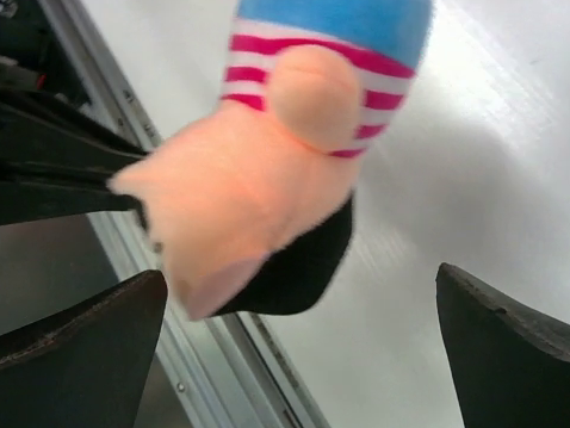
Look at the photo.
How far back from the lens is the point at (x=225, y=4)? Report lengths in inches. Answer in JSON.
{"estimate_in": 17.2}

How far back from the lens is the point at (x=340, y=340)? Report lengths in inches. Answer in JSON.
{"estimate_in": 14.5}

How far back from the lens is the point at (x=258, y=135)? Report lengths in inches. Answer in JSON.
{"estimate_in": 6.2}

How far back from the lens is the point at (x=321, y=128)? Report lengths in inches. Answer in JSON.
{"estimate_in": 6.1}

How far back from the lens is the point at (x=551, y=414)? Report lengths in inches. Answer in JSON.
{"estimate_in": 2.9}

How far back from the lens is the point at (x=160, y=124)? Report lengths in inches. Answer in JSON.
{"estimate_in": 18.7}

